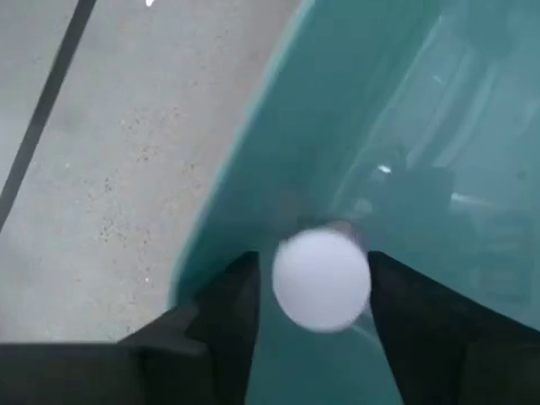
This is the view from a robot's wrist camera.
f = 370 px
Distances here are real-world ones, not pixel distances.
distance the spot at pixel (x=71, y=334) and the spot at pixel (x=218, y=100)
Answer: Roughly 15.3 centimetres
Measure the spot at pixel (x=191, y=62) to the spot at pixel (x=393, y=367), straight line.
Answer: Roughly 15.4 centimetres
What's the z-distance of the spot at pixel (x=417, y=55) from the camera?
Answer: Roughly 13.6 centimetres
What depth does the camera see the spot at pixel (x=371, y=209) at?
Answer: Roughly 14.5 centimetres
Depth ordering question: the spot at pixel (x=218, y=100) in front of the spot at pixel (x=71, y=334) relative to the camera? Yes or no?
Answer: Yes
